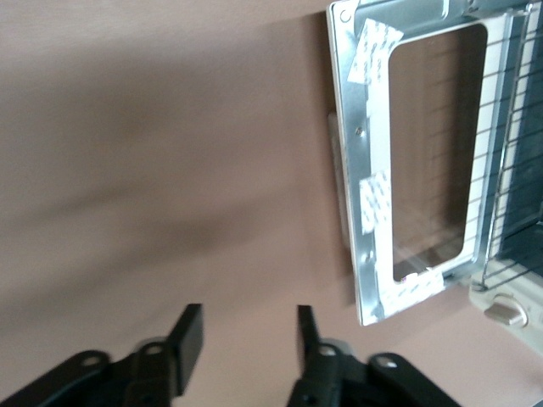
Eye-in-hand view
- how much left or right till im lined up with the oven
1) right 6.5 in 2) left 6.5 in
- 1) right 6.5 in
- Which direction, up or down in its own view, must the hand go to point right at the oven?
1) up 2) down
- 1) up
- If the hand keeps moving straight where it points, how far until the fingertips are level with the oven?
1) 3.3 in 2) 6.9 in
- 2) 6.9 in
